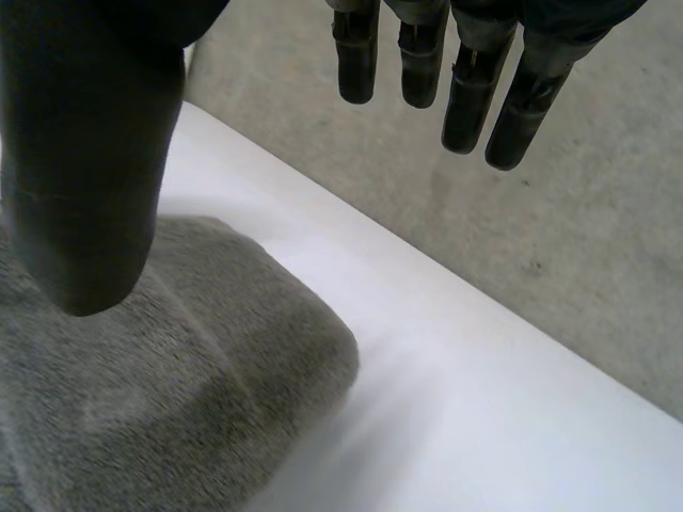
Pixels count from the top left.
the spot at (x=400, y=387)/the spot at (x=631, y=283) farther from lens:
The spot at (x=631, y=283).
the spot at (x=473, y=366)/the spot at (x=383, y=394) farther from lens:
The spot at (x=473, y=366).
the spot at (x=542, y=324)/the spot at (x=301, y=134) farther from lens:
The spot at (x=301, y=134).
